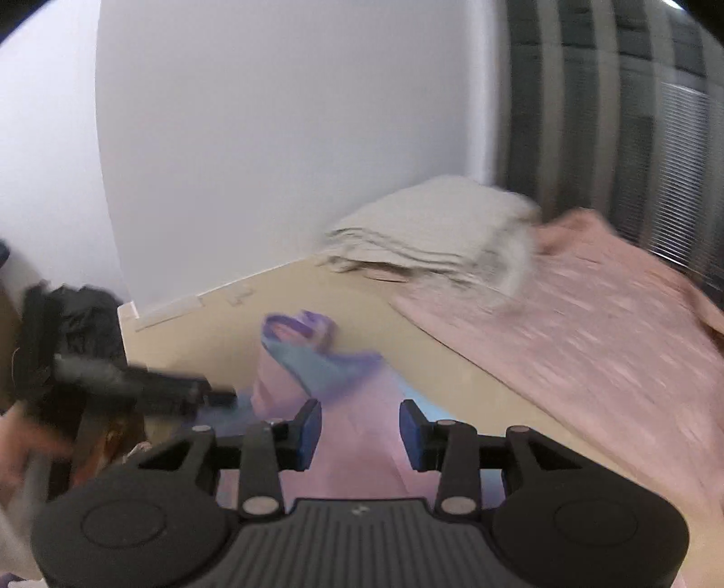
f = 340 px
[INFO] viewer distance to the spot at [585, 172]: 58.5 centimeters.
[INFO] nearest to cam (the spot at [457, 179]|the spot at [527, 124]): The spot at [457, 179].
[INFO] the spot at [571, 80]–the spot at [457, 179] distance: 40.9 centimeters.
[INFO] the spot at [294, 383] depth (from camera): 30.7 centimeters.
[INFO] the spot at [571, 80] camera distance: 49.2 centimeters.
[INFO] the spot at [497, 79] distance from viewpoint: 64.9 centimeters.
